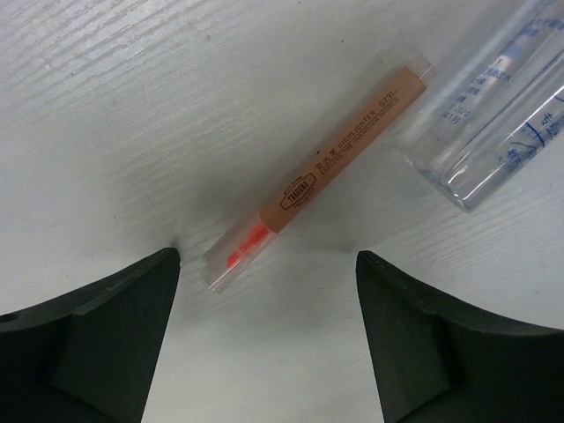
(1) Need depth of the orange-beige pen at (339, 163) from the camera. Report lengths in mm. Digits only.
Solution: 130
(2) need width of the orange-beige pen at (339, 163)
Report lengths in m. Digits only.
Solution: 0.013
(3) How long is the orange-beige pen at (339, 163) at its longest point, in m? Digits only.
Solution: 0.118
